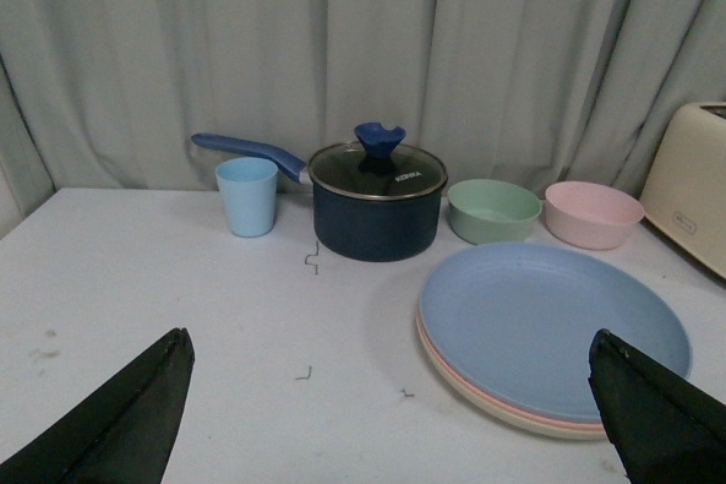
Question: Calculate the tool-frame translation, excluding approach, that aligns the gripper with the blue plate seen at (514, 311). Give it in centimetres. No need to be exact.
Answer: 17 cm to the right, 25 cm down.

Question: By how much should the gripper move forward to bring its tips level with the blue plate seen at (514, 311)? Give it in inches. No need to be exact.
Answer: 12 in.

